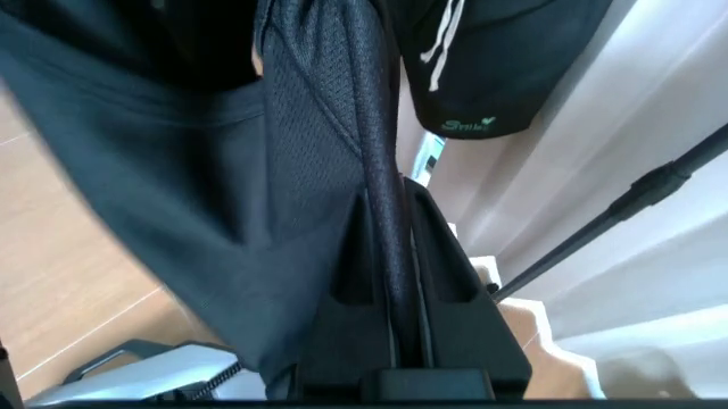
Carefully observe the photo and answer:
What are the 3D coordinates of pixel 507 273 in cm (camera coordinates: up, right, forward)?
(-21.6, 45.9, 115.9)

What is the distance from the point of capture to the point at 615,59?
518 mm

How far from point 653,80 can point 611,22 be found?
10.8 centimetres

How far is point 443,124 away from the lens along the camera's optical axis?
2.113 ft

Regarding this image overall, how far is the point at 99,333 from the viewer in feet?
2.98

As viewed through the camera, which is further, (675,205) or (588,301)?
(588,301)

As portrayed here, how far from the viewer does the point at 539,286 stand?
108.1cm

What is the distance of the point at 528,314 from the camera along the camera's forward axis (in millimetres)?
1068

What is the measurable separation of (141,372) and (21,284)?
513 millimetres

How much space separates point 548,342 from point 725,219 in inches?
23.13

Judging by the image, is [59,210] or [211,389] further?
[59,210]

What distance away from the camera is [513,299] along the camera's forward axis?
1097mm

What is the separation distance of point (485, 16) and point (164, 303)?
0.98 m

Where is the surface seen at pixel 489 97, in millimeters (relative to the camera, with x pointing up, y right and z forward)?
(173, 202, 582)

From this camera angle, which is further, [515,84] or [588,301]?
[588,301]

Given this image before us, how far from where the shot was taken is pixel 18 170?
1084 mm

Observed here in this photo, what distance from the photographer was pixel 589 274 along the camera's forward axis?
35.61 inches

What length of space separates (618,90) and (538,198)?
32.6 cm

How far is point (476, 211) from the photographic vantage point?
3.383 feet

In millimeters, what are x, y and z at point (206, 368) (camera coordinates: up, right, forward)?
(-344, -330, 763)

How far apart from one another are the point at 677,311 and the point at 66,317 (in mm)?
1450
